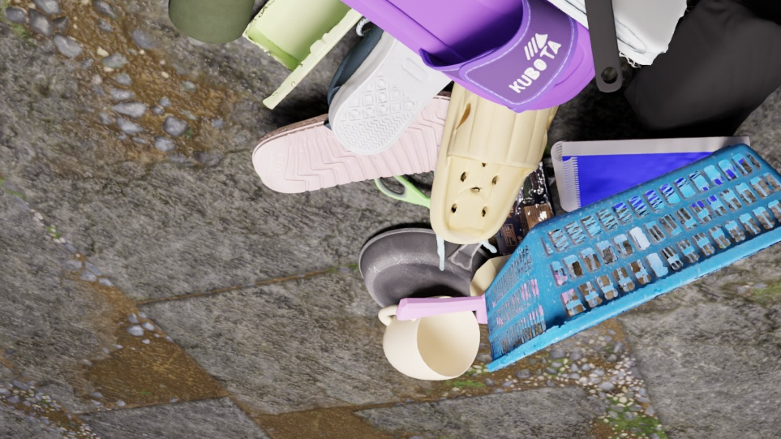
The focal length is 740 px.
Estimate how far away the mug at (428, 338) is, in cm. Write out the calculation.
Edge pixels: (382, 343), (479, 343)
Real span parallel to the image plane ≈ 11.9 cm
Span in the image = 479 − 382 = 97 px
Distance from the camera = focal length × real span ÷ span in the image = 740 × 11.9 ÷ 97 = 90.8 cm
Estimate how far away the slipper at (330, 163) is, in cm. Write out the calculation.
Edge pixels: (252, 163), (443, 126)
Real span parallel to the image plane ≈ 20.5 cm
Span in the image = √((443 − 252)² + (163 − 126)²) = 195 px
Distance from the camera = focal length × real span ÷ span in the image = 740 × 20.5 ÷ 195 = 77.8 cm
